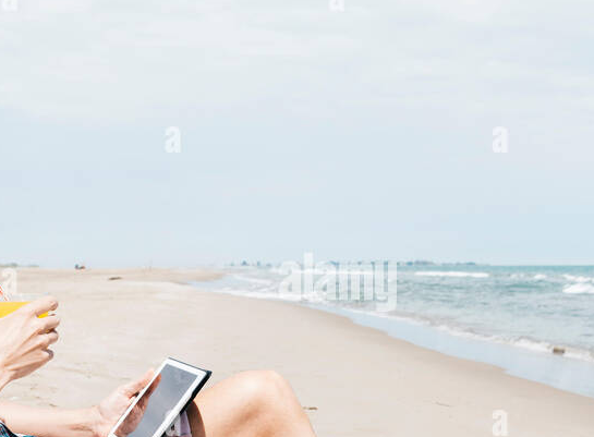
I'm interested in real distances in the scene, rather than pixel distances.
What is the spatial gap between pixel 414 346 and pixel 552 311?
10.4 meters

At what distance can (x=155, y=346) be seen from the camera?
11185mm

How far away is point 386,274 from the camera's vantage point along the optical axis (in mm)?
66811

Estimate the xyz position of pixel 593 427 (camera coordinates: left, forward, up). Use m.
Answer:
(-2.29, 7.21, -1.61)

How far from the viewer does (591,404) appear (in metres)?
8.51

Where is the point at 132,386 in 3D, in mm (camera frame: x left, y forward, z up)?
(504, 2927, -515)

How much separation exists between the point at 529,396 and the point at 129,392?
6.71 meters

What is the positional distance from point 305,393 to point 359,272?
185 ft

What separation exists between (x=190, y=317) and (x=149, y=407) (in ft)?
44.1

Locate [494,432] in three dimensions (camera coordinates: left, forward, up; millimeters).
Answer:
(-1410, 6690, -1522)

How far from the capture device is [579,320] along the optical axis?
777 inches

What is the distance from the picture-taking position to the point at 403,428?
6644 mm

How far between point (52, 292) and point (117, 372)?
1753 cm

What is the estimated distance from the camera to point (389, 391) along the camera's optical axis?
27.8 feet

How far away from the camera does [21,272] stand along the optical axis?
54222 millimetres

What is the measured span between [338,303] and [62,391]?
19.2m

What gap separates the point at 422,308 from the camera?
960 inches

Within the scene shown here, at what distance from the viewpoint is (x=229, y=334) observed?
13.7m
